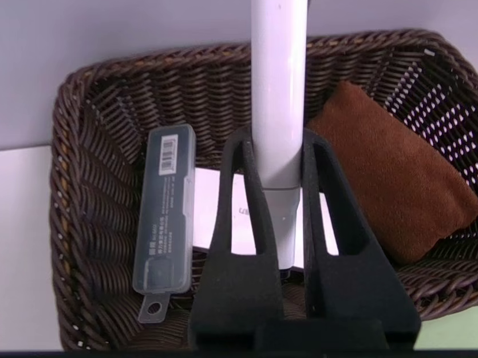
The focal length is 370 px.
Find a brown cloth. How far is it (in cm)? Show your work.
Pixel: (391, 174)
Endpoints: (336, 87), (441, 239)
Size in the image = sqrt((441 - 336)^2 + (239 - 87)^2) = 185 px
Real size: about 13.1 cm
Depth = focal length * real size / size in the image = 370 * 13.1 / 185 = 26.2 cm
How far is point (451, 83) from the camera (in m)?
0.28
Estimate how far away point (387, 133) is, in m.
0.26
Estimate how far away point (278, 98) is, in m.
0.11
